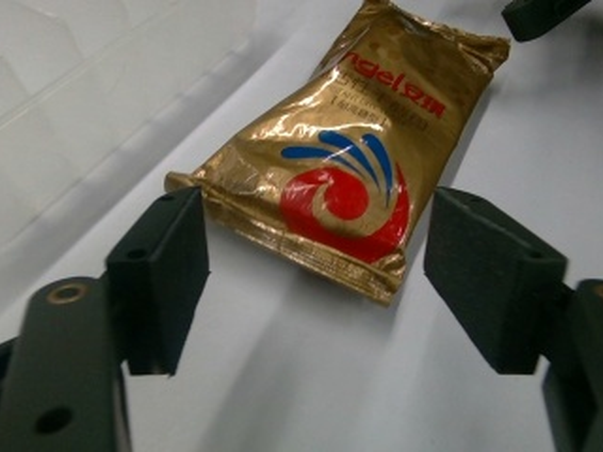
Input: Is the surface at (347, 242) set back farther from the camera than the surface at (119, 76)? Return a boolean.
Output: False
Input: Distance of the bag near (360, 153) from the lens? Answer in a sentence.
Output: The bag near (360, 153) appears at a camera distance of 16.6 centimeters.
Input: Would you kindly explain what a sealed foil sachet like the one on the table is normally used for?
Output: It is normally used to hold a product and keep it fresh and clean until it is opened.
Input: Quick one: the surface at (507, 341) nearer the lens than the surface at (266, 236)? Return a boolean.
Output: True
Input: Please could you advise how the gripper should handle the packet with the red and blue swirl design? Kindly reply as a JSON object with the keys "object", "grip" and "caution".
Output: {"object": "packet with red and blue swirl design", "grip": "close the jaws gently on opposite sides of the packet's body", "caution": "avoid squeezing hard or snagging the wrapper, as it could tear"}
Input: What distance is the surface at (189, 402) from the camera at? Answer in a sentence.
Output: In camera coordinates, the surface at (189, 402) has a depth of 13.2 centimeters.
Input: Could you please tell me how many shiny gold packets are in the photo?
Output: There is one shiny gold packet in the photo.
